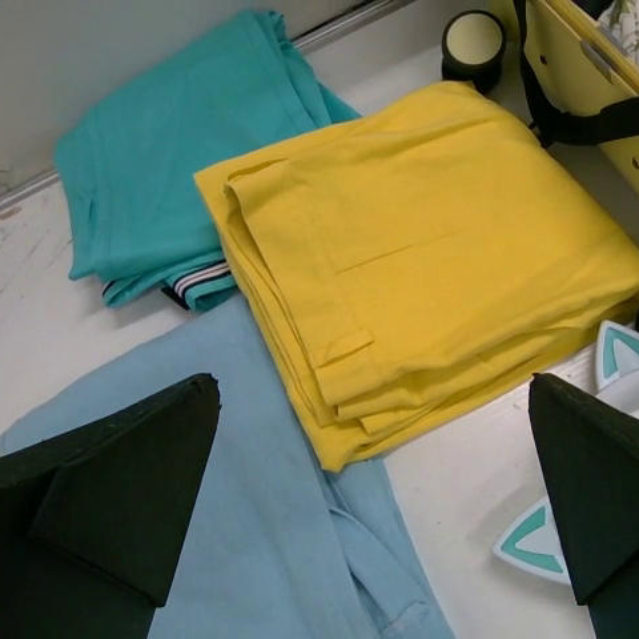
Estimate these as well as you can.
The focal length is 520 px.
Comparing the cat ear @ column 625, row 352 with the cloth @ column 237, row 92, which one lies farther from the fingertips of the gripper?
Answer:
cloth
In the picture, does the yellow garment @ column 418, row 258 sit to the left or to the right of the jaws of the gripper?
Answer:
right
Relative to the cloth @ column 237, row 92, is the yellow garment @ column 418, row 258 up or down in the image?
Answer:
down
